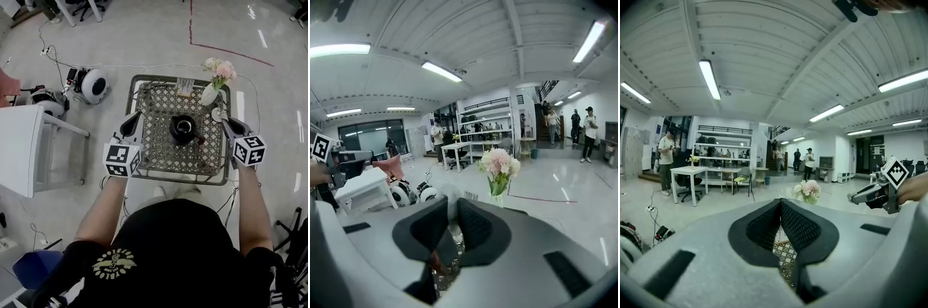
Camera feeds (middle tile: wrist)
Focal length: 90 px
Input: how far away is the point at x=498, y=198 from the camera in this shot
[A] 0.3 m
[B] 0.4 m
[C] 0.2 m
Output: A
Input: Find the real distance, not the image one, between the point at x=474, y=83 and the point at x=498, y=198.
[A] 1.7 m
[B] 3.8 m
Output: B
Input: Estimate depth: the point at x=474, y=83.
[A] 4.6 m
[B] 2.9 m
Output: B
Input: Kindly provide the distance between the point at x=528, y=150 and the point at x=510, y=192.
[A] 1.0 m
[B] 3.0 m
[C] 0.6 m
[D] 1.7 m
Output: D
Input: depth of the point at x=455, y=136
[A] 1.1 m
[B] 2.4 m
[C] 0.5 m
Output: B
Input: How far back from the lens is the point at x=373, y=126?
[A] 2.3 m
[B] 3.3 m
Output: B
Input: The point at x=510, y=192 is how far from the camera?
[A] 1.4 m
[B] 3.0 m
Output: A
